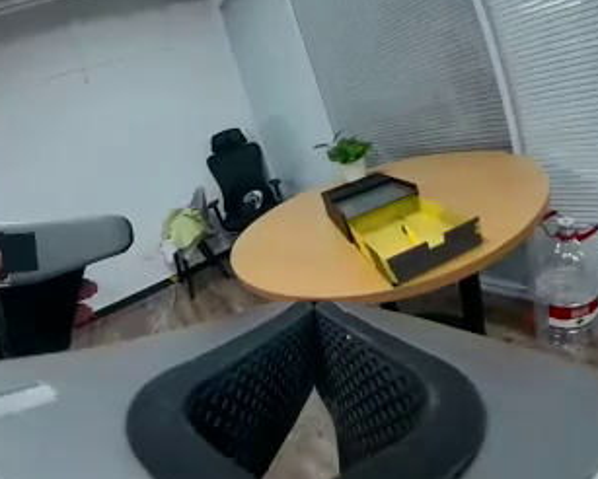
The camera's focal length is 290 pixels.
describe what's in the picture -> A wrist or hand-held gripper camera view of a room with a round wooden table holding an open black and yellow box and a potted plant, with chairs by the wall and a large clear plastic bottle on the right.
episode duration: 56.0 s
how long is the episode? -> The episode is 56.0 s long.
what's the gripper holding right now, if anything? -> Nothing, it looks empty
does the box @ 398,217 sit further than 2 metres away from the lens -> No.
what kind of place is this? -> It looks like an office-type room with white walls, window blinds and a round wooden table.
